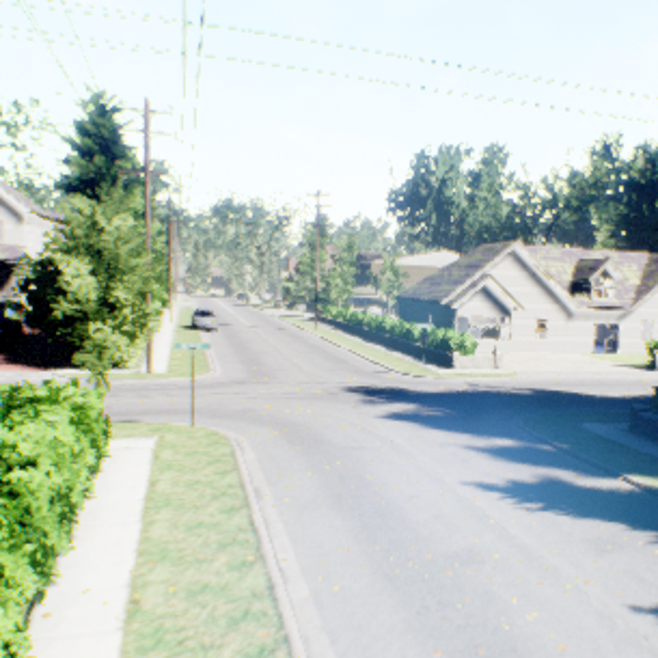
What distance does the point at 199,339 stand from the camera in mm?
48986

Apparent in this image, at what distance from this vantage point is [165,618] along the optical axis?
9104 millimetres

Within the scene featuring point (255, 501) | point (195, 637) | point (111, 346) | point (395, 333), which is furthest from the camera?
point (395, 333)

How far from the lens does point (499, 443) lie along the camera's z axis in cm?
1960

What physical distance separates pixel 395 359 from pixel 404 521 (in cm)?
2751

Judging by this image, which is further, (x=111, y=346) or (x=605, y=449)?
(x=111, y=346)

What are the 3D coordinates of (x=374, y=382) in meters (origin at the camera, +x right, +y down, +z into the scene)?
(2.20, 2.52, 31.08)

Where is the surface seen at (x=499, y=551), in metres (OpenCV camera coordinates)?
(2.98, 3.87, 11.42)

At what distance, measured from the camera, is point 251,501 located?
45.5ft

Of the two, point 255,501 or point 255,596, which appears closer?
point 255,596

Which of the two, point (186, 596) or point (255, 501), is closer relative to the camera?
point (186, 596)

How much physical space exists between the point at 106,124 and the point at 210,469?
2099cm

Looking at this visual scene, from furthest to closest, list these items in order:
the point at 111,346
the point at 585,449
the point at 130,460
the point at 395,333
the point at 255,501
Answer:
the point at 395,333 → the point at 111,346 → the point at 585,449 → the point at 130,460 → the point at 255,501

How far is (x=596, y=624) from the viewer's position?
8.78 meters

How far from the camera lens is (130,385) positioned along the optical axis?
95.8ft

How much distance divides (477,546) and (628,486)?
581 cm

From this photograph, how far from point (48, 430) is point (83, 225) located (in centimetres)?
894

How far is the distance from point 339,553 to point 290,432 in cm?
925

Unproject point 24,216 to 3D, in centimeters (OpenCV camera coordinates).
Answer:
(-2042, -745, 5185)

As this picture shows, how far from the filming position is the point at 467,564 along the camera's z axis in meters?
10.9

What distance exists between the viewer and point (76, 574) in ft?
34.5

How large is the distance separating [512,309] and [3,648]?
138 ft

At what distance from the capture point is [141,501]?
45.7 feet
